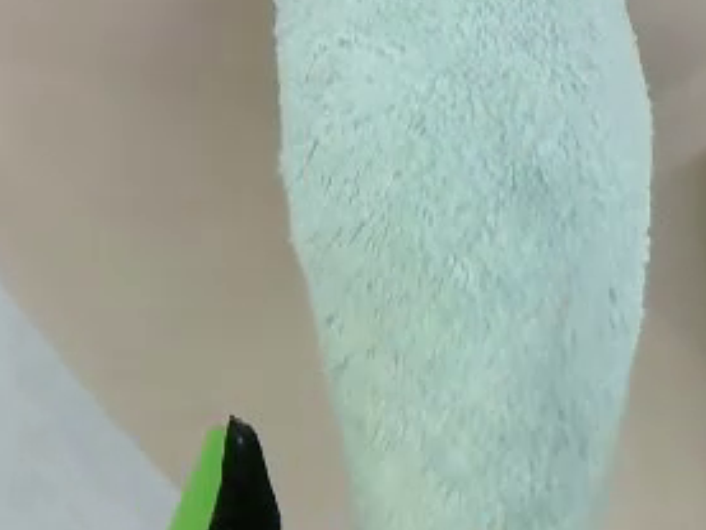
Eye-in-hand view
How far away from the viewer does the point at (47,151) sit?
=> 29.6 cm
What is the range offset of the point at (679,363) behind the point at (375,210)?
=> 17.4 cm
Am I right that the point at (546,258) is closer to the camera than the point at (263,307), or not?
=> yes
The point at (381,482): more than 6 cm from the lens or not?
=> yes
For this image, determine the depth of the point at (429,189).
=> 12.9 cm
